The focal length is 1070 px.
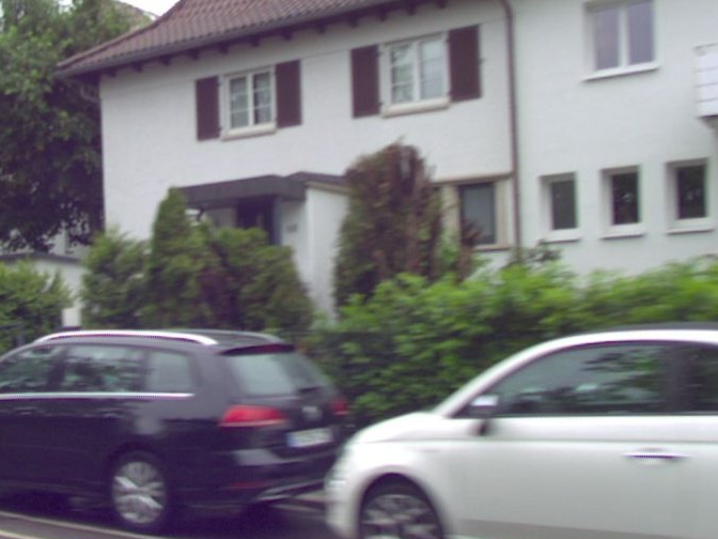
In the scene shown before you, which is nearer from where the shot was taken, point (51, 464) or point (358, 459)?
point (358, 459)

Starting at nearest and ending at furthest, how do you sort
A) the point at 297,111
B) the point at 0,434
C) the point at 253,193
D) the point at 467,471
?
the point at 467,471
the point at 0,434
the point at 253,193
the point at 297,111

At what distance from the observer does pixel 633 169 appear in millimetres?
19262

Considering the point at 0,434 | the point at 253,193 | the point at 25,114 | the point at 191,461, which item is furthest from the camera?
the point at 25,114

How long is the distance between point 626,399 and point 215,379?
2.83m

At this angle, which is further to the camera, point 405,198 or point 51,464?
point 405,198

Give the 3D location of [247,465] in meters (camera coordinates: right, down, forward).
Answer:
(-0.77, 1.31, 7.32)

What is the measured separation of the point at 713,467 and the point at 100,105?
20244mm

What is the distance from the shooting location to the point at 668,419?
595 centimetres

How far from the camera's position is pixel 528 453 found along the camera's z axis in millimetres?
6209

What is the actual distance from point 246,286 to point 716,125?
807 cm

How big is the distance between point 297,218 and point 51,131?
34.3ft

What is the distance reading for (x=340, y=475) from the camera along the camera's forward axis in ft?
23.1

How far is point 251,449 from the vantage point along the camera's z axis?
728 cm

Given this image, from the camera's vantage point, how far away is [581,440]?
610 centimetres

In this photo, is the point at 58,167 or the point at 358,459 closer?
the point at 358,459

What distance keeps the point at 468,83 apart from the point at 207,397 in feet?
45.1

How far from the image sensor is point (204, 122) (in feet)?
74.4

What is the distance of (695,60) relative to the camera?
18617 mm

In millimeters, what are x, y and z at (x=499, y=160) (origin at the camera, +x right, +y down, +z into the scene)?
(2367, -1864, 20053)

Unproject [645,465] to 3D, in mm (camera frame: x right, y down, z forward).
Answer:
(1423, 984, 5869)

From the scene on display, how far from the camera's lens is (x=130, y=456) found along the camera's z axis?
7.98 metres

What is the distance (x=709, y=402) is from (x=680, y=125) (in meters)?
13.6
